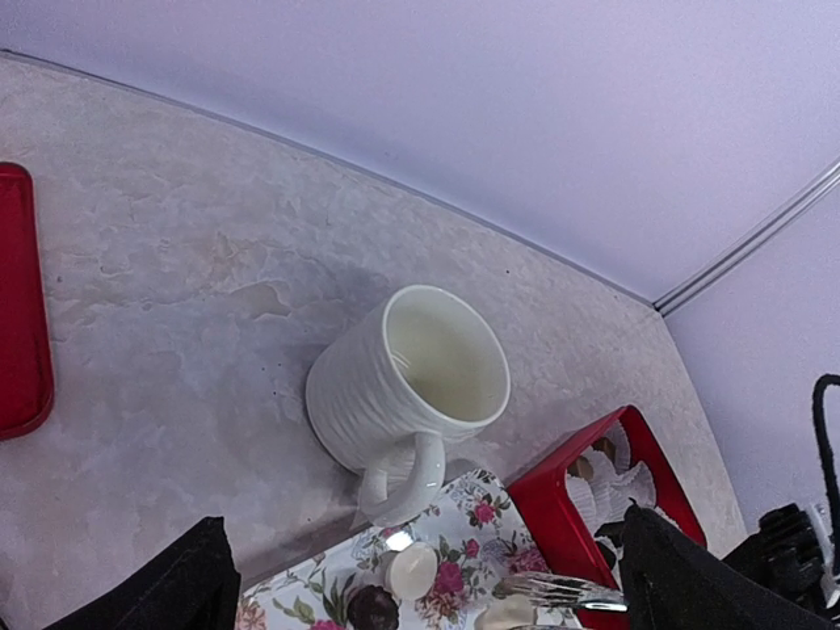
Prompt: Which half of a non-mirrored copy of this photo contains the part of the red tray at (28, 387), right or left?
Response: left

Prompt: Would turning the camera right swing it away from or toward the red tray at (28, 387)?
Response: away from

